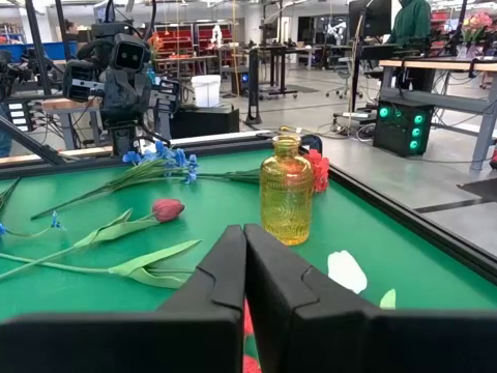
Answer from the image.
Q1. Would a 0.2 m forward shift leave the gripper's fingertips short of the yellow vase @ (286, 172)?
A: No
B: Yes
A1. B

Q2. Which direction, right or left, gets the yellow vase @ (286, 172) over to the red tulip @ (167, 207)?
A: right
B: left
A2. B

